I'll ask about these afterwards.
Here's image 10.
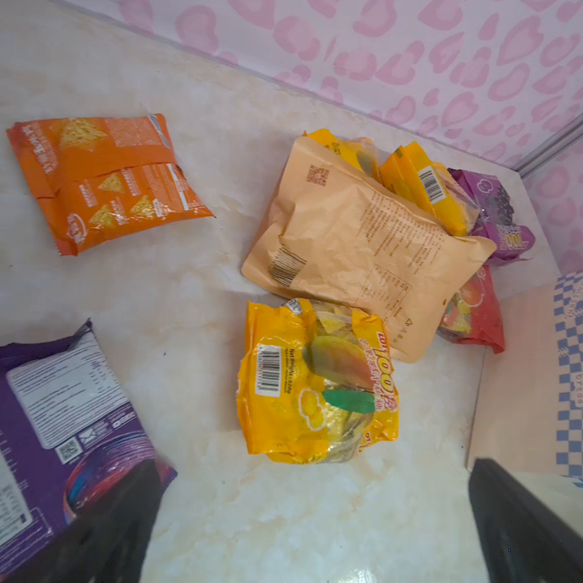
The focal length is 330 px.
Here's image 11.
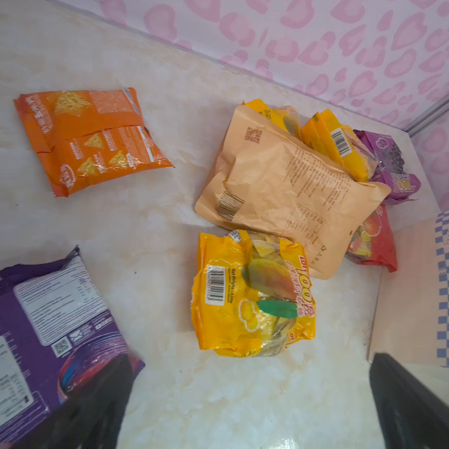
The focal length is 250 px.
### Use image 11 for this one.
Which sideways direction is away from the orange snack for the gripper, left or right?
right

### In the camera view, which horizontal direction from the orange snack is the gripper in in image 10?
right

